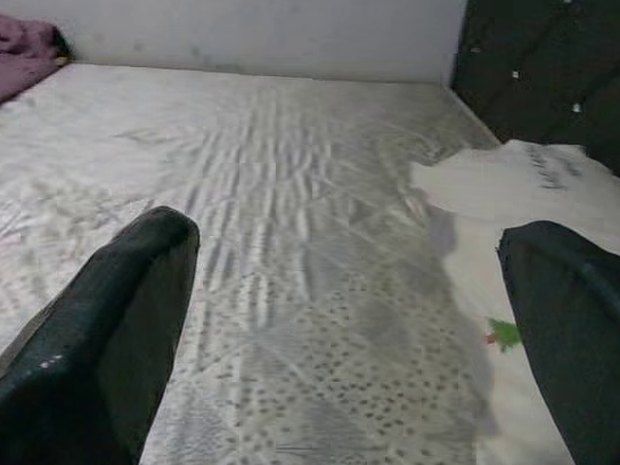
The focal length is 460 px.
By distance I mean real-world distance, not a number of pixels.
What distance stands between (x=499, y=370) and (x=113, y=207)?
660 mm

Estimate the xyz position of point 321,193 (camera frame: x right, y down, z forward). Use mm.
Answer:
(23, -77, 907)

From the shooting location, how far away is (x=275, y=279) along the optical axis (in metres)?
0.688

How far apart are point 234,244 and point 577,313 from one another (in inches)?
27.31

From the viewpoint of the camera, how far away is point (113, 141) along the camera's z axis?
102.6 centimetres

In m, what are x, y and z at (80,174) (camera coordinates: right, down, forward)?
(-0.447, -0.112, 0.900)

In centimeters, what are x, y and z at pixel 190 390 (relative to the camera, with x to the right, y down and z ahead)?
(-13.3, 17.6, 52.7)

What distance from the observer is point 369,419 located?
0.513 metres

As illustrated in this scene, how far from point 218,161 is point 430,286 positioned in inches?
20.51

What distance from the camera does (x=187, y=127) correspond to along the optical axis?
112.4cm

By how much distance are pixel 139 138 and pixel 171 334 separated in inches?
41.53

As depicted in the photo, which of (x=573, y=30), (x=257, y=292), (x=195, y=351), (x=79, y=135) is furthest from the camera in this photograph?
(x=79, y=135)

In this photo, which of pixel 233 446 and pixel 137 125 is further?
pixel 137 125

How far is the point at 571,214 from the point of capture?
579 mm

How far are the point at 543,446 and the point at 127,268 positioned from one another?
0.462 metres

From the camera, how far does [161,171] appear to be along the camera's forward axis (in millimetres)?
932

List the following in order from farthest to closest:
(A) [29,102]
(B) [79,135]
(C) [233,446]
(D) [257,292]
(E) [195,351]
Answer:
(A) [29,102]
(B) [79,135]
(D) [257,292]
(E) [195,351]
(C) [233,446]

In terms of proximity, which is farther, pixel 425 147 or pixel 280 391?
pixel 425 147

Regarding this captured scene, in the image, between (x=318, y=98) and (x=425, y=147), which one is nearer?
(x=425, y=147)

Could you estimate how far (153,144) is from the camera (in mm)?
1033

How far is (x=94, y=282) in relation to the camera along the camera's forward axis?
0.225 feet

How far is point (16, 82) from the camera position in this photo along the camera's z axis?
1234 mm

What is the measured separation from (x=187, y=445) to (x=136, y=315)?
0.462 meters
